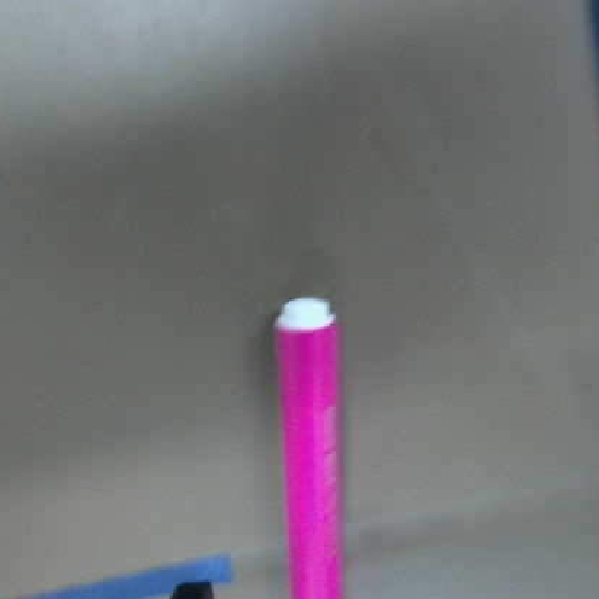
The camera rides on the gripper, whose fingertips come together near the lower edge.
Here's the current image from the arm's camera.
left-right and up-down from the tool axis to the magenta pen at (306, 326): left by 2.8 cm, then up by 6.1 cm
